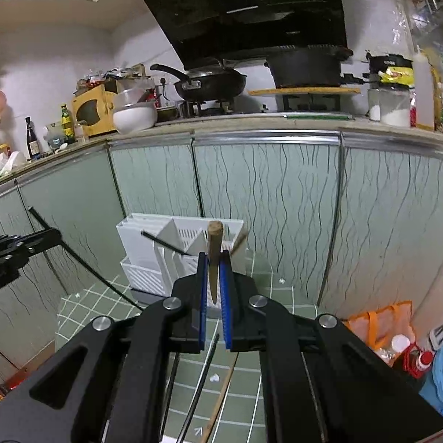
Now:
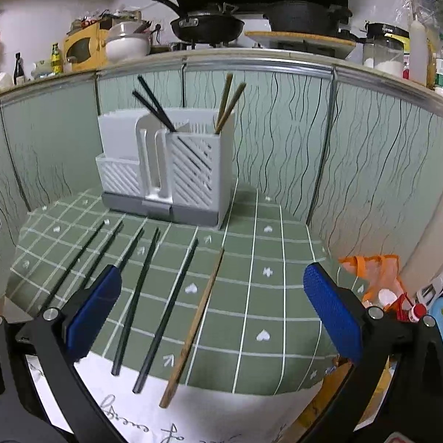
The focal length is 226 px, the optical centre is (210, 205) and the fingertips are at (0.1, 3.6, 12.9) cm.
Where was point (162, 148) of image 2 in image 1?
[180, 266]
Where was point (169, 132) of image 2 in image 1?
[185, 256]
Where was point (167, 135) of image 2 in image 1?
[183, 257]
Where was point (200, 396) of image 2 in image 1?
out of view
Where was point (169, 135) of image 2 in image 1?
[185, 258]
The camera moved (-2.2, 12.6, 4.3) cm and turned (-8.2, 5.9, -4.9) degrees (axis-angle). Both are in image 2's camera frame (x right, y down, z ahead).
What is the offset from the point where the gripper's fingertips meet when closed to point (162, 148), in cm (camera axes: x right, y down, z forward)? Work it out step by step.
Match in image 1: (180, 266)
Lens distortion: small
Without the rotation = (180, 266) rotated by (8.2, -5.9, 4.9) degrees = (153, 230)
Parallax in y = 230 - 148 = 82 px
Pixels from centre = 230 - 205 = 25 px
Depth = (focal length × move down - pixels from centre × move ahead) / parallax = (226 × 12.6 - 25 × 4.3) / 82 = (2847.6 - 107.5) / 82 = 2740.1 / 82 = 33.4 cm
Right of the camera ≈ -7.4 cm
Down from the camera ≈ -8.7 cm
From the fingertips = (right, down, depth) - fingertips = (-7.4, -8.7, 33.4) - (0.1, 3.6, 12.9) = (-7.5, -12.3, 20.5) cm
Would the fingertips close on that exact spot? no
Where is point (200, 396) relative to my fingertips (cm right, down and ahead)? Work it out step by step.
Match in image 1: out of view, so can't triangulate
Depth ≈ 16.2 cm
Right of the camera ≈ -1.0 cm
Down from the camera ≈ 18.8 cm
From the fingertips = (right, down, depth) - fingertips = (-1.0, 18.8, 16.2) - (0.1, 3.6, 12.9) = (-1.1, 15.2, 3.3) cm
Would the fingertips close on that exact spot? no
